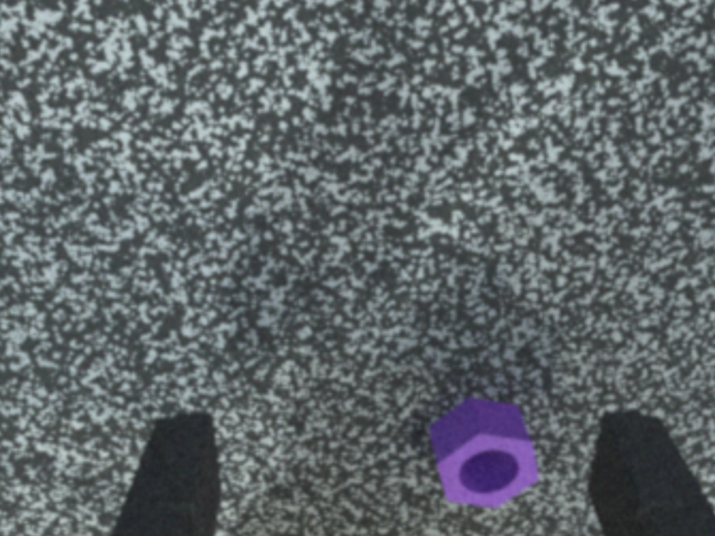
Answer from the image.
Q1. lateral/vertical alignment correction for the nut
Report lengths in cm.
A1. right 1.9 cm / down 2.1 cm

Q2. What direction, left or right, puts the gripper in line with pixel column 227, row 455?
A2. left

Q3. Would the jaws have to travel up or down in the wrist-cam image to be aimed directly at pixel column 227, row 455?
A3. down

